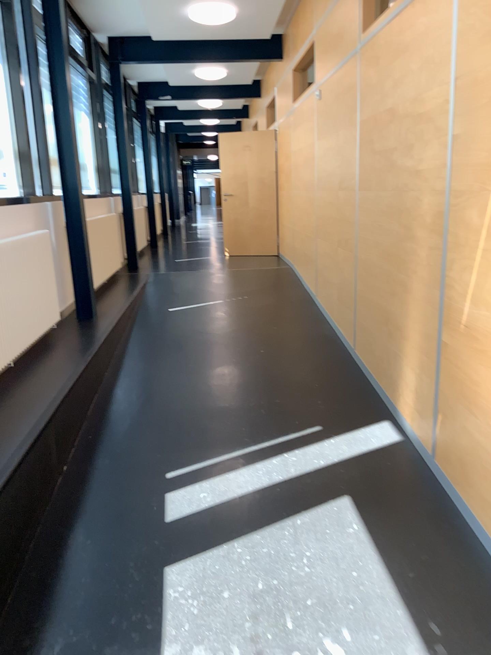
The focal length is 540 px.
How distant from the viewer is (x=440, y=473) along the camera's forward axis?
9.23 feet

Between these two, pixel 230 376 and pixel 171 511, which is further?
pixel 230 376

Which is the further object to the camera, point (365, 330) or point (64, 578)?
point (365, 330)

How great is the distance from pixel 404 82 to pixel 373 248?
112 cm

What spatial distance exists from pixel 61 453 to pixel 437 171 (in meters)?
2.45

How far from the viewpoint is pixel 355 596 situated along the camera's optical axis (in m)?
2.15

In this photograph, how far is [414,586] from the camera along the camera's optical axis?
2.19 metres

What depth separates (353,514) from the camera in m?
2.63

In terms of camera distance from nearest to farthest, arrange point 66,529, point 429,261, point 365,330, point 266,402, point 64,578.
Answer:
point 64,578 → point 66,529 → point 429,261 → point 266,402 → point 365,330

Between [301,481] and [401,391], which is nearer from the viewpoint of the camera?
[301,481]

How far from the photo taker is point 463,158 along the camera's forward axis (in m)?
2.39

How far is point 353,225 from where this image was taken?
14.1 feet

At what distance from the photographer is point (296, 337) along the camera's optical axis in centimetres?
499

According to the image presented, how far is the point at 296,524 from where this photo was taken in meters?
2.58

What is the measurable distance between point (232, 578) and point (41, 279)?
2.69m

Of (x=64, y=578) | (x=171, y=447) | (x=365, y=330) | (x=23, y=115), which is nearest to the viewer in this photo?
(x=64, y=578)

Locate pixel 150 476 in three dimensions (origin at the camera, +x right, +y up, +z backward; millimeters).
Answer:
(-513, -853, -2986)

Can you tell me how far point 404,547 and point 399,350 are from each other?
1283mm

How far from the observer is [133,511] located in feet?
8.85

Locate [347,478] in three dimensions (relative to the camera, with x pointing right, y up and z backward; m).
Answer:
(0.55, -0.85, -2.92)

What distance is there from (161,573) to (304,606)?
617 mm

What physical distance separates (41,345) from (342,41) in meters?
3.34

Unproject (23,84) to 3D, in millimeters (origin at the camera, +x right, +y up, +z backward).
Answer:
(-1783, 1899, -4383)
